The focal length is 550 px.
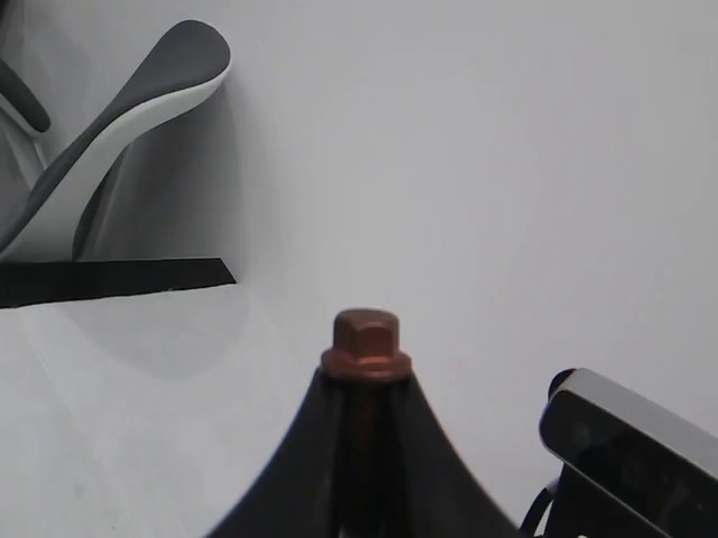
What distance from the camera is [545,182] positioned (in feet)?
1.713

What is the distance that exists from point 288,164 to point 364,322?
23.38 inches

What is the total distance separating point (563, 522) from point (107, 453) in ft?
1.263

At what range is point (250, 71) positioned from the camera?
0.694 m

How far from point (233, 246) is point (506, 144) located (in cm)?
37.5

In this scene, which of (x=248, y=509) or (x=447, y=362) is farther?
(x=447, y=362)

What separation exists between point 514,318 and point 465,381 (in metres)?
0.086

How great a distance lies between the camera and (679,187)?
18.55 inches

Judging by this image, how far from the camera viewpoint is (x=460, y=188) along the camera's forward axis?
0.562 metres

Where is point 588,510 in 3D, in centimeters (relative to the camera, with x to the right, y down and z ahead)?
(6.7, 7.8, 16.4)

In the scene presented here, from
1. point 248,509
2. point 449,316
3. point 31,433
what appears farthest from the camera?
point 449,316

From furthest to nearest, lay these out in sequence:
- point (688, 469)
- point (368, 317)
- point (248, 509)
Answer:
point (688, 469) > point (368, 317) > point (248, 509)

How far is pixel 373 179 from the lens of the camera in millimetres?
614

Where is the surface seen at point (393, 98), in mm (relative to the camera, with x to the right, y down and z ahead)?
(36, -158, 595)

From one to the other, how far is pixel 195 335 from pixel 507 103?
408 millimetres

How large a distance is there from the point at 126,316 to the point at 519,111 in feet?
1.457

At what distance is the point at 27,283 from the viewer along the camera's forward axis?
53.6 cm

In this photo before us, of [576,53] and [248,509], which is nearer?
[248,509]

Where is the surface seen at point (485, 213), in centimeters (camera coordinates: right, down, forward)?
(12.5, -3.2, 55.2)

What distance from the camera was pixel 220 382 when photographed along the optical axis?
22.74 inches

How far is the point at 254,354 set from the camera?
0.647 m

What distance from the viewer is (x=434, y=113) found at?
0.572m

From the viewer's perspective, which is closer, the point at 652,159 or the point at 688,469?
the point at 688,469
